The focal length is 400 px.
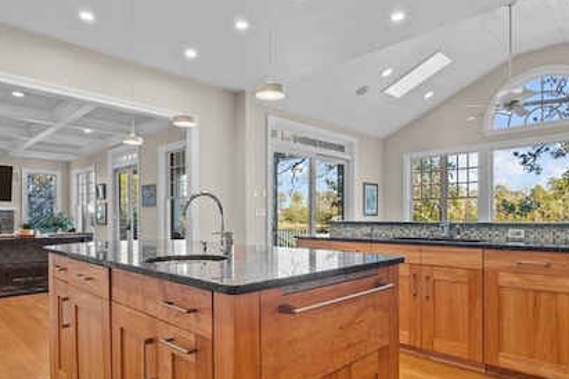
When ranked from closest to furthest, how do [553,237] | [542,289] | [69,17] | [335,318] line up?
[335,318]
[542,289]
[553,237]
[69,17]

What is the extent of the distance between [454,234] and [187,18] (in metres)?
3.03

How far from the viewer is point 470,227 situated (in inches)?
131

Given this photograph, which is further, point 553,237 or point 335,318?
point 553,237

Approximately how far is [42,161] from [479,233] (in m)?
10.8

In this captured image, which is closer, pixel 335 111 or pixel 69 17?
pixel 69 17

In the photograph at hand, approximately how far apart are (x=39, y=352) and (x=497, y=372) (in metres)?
3.39

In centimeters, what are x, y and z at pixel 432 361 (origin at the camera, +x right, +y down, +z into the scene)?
(109, 127, 286)

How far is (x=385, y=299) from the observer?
1.70 m

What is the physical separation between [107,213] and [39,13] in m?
5.83

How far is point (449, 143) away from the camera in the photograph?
26.9 ft

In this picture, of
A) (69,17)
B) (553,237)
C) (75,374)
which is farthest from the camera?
(69,17)

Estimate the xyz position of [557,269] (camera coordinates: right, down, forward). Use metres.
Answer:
(1.62, 0.48, 2.37)

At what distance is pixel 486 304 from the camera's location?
259 cm

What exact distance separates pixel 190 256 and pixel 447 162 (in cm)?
737

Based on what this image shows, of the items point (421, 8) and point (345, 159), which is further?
point (345, 159)

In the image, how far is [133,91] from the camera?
4.61 meters

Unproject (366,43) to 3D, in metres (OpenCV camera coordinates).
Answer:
(0.87, -1.54, 4.46)

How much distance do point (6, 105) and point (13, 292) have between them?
2.80 meters

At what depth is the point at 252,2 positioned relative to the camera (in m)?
3.53

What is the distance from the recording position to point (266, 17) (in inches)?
149

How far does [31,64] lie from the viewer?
12.6 ft

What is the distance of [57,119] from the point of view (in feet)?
21.4
